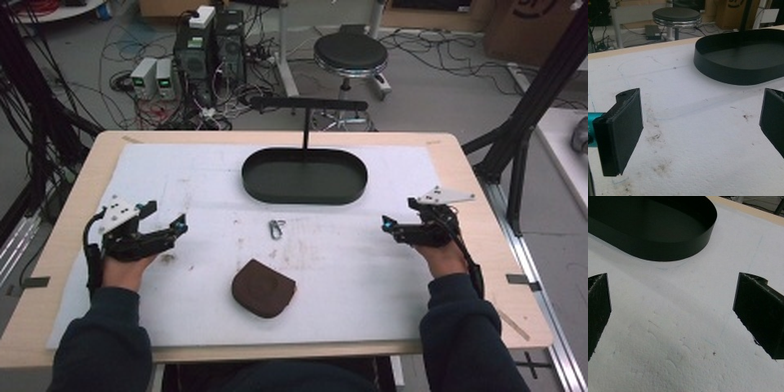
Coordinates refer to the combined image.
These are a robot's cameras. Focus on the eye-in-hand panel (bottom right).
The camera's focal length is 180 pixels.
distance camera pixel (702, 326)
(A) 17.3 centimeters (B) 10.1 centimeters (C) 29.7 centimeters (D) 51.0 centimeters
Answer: (A) 17.3 centimeters
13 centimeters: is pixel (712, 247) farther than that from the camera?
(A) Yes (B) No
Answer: (A) Yes
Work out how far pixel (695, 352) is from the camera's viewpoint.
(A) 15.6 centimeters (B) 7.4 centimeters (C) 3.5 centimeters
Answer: (A) 15.6 centimeters
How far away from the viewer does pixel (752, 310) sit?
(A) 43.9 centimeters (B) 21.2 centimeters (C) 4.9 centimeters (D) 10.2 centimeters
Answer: (D) 10.2 centimeters
